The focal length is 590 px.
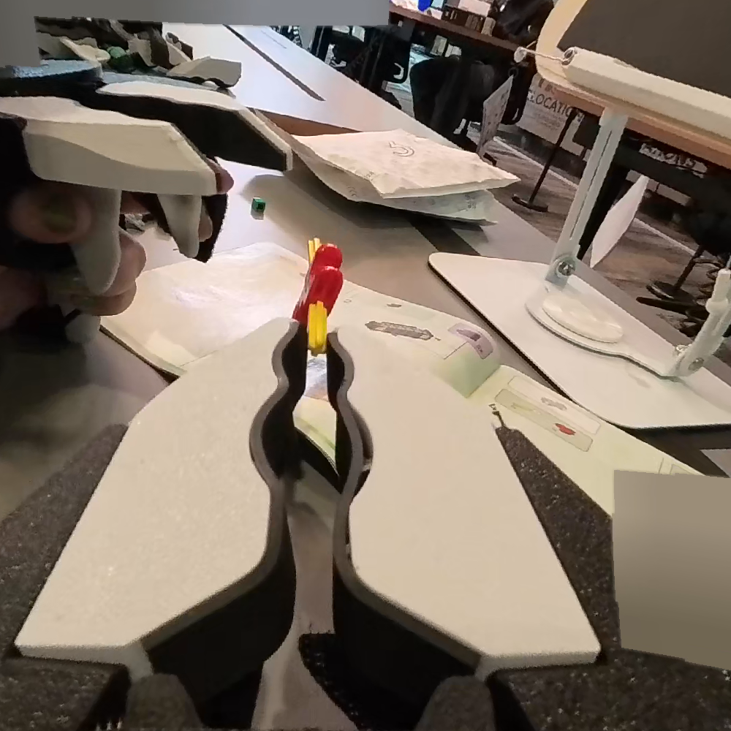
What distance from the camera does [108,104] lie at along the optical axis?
20.0 cm

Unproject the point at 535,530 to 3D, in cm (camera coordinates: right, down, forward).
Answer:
(2.2, 2.2, 8.0)

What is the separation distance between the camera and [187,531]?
0.074 m

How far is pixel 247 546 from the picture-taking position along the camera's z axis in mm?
73

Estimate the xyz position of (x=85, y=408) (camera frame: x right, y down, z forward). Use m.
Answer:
(-0.116, 0.018, 0.231)

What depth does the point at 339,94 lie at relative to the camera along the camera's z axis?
93.1cm

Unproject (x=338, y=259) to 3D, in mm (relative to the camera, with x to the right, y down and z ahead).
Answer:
(-8, -28, 158)

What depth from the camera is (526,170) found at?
471.9cm

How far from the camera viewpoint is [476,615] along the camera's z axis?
2.67 inches

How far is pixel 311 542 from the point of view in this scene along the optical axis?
8.38 inches

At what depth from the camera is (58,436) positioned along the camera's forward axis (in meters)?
0.216

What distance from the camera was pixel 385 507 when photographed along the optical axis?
8.1cm
